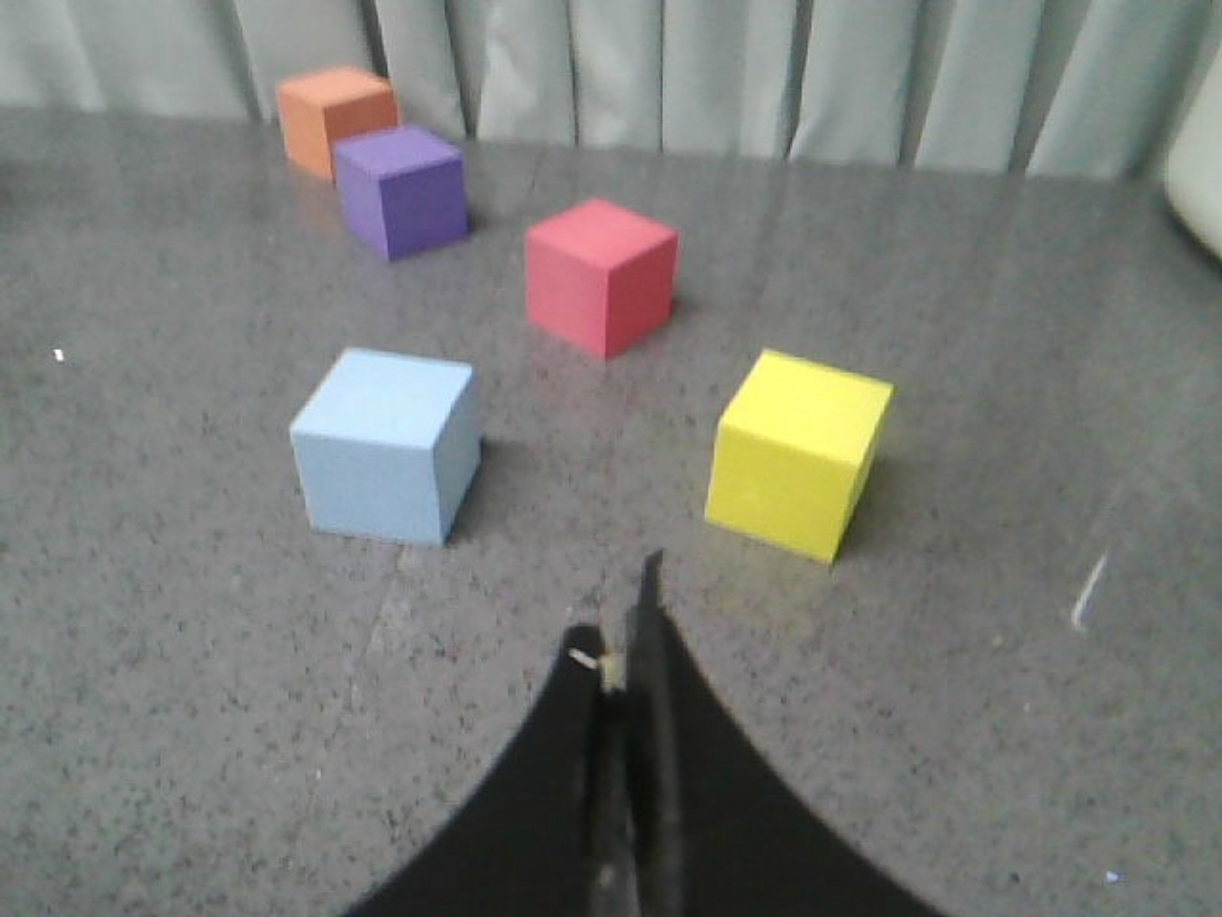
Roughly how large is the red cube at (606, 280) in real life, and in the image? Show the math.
True span ≈ 9.0 cm
Endpoints: (525, 247), (670, 306)
Apparent span = √((670 - 525)² + (306 - 247)²) = 157 px
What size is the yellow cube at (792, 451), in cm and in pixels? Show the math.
True span ≈ 8.1 cm
Endpoints: (766, 539), (818, 365)
Apparent span = √((818 - 766)² + (539 - 365)²) = 182 px
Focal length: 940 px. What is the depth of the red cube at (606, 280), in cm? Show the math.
Distance from the camera = focal length · true span / apparent span = 940 · 9.0 / 157 = 53.9 cm
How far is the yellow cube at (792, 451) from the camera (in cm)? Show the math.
Distance from the camera = focal length · true span / apparent span = 940 · 8.1 / 182 = 41.8 cm
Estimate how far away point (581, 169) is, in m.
0.726
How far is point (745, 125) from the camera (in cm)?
74.6
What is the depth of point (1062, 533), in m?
0.430
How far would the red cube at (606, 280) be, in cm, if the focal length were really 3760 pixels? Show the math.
Distance from the camera = focal length · true span / apparent span = 3760 · 9.0 / 157 = 215.5 cm
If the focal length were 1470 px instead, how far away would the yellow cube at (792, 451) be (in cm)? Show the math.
Distance from the camera = focal length · true span / apparent span = 1470 · 8.1 / 182 = 65.4 cm
